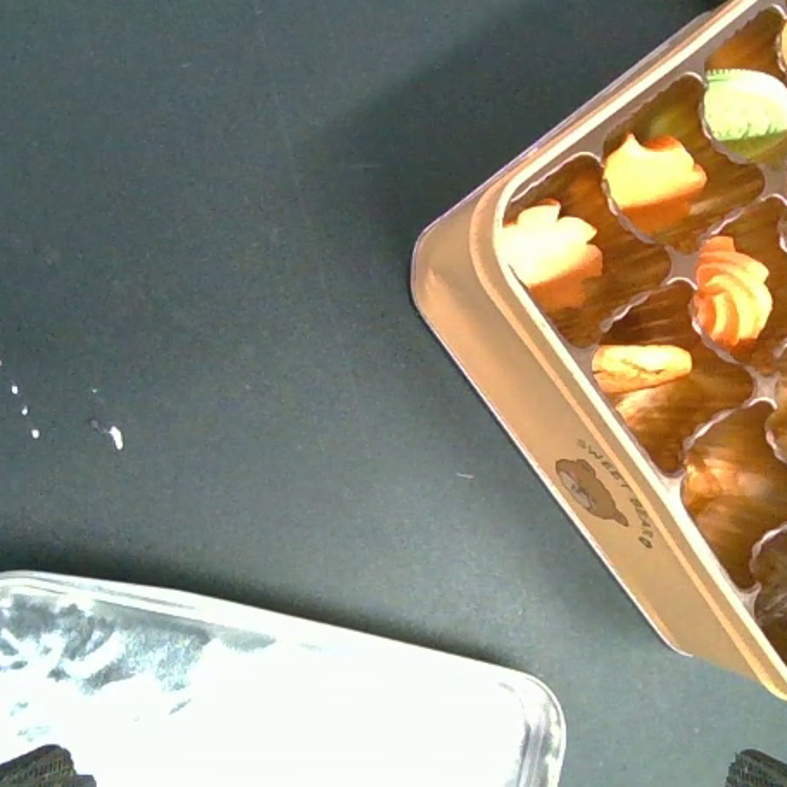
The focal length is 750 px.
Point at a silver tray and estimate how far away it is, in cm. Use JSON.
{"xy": [194, 691], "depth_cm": 20.3}
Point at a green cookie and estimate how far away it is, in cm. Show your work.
Pixel: (748, 106)
Endpoints: (749, 69), (749, 138)
Size in the image = 138 - 69 = 69 px
Real size: about 2.0 cm
Depth = focal length * real size / size in the image = 750 * 2.0 / 69 = 21.7 cm
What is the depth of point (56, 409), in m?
0.199
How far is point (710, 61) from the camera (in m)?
0.221
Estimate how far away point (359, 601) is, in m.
0.225
